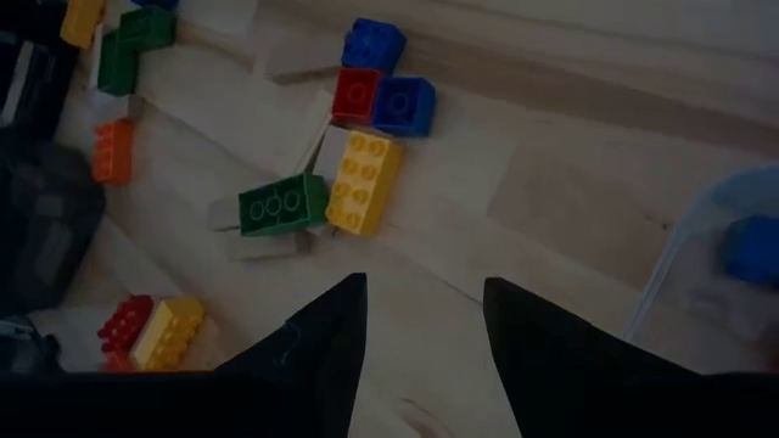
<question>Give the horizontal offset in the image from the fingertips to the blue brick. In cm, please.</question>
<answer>left 0.3</answer>
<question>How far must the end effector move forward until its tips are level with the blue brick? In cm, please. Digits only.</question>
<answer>15.8</answer>
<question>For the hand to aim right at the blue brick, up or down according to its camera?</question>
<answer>up</answer>
